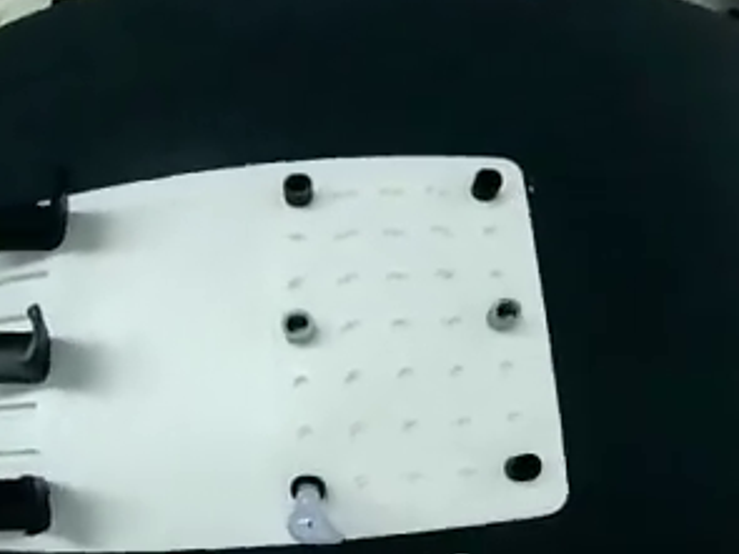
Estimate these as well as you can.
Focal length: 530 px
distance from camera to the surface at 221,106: 258 millimeters
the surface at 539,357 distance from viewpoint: 204 millimeters
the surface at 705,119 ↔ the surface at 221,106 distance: 277 millimeters
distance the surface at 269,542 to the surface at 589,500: 131 millimeters
